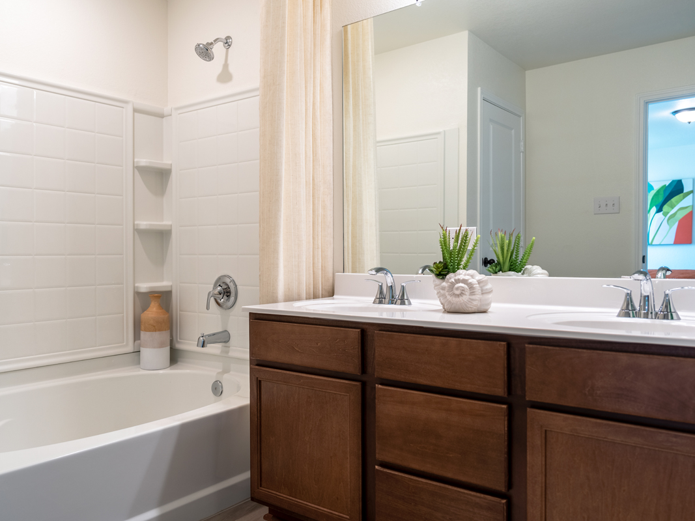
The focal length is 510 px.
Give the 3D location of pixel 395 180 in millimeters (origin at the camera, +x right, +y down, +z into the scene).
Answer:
(201, -341, 2173)

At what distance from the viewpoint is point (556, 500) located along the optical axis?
1.21 metres

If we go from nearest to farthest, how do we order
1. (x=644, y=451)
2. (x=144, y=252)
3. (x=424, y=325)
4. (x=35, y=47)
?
1. (x=644, y=451)
2. (x=424, y=325)
3. (x=35, y=47)
4. (x=144, y=252)

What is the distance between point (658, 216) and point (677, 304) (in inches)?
11.1

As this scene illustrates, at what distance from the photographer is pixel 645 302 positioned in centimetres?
148

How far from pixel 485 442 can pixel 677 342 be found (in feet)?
1.64

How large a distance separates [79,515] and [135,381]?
3.20 feet

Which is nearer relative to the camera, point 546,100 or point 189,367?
point 546,100

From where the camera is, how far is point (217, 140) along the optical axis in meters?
2.58

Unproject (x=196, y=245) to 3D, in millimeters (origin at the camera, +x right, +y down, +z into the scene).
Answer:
(-786, -80, 2646)

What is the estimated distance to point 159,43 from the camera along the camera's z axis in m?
2.80

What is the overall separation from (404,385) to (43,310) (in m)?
1.77

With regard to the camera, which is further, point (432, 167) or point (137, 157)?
point (137, 157)

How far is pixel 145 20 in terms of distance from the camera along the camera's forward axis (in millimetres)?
2729

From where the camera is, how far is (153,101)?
277 centimetres

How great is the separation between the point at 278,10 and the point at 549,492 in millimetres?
1855

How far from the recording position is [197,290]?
2.65 metres

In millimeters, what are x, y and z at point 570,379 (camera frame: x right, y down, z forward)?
(514, 274, 1187)

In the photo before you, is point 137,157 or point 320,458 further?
point 137,157

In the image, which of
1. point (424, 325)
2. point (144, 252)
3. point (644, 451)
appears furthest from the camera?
point (144, 252)

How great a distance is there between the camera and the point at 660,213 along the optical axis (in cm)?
163

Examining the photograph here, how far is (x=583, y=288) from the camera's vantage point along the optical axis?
5.63 feet

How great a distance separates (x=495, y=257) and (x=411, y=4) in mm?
1097
